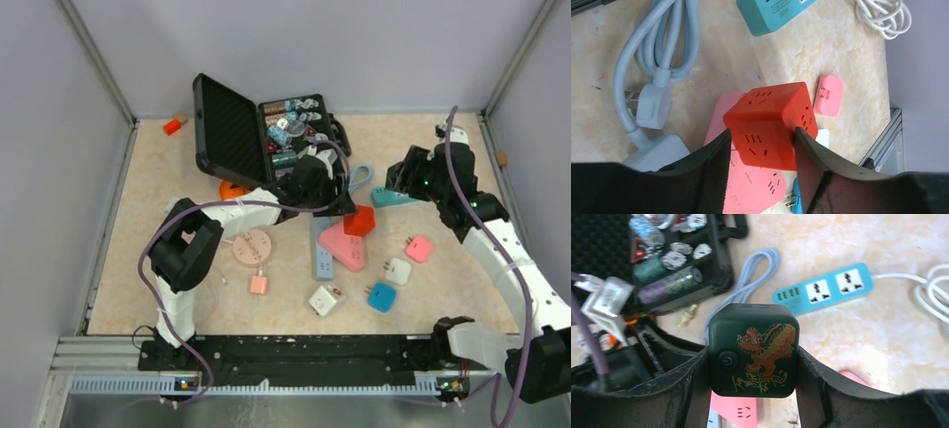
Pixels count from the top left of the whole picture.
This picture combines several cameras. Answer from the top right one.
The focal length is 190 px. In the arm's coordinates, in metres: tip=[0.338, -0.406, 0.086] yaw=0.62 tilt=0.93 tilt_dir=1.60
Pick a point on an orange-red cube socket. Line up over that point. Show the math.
Orange-red cube socket: at (767, 117)
Where the gripper would land: (763, 132)
Offset right in the image ≈ -0.003 m
Offset up in the image ≈ 0.013 m
Image right, in the arm's axes = (cos(yaw), sin(yaw)) = (cos(0.62), sin(0.62)) = (0.814, 0.581)
Image up, in the arm's axes = (-sin(yaw), cos(yaw)) = (-0.581, 0.814)
Move = offset right · image right + offset up · image up = -0.003 · (0.814, 0.581) + 0.013 · (-0.581, 0.814) = (-0.010, 0.009) m
Goal = tip + move = (0.338, -0.406) + (-0.010, 0.009) = (0.328, -0.397) m
Length of the move = √((-0.010)² + 0.009²) = 0.013 m
Already lined up (within 0.02 m)? 0.013 < 0.02, so yes
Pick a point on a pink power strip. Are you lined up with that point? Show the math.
Pink power strip: at (749, 188)
Where the gripper would land: (763, 132)
Offset right in the image ≈ 0.011 m (as if seen from straight overhead; perspective puts the point's pixel left of the landing spot)
Offset up in the image ≈ -0.068 m
Image right, in the arm's axes = (cos(yaw), sin(yaw)) = (cos(0.62), sin(0.62)) = (0.814, 0.581)
Image up, in the arm's axes = (-sin(yaw), cos(yaw)) = (-0.581, 0.814)
Move = offset right · image right + offset up · image up = 0.011 · (0.814, 0.581) + (-0.068) · (-0.581, 0.814) = (0.048, -0.049) m
Goal = tip + move = (0.338, -0.406) + (0.048, -0.049) = (0.386, -0.455) m
Length of the move = √(0.048² + (-0.049)²) = 0.069 m
Lined up (within 0.02 m)? 0.069 ≥ 0.02, so no
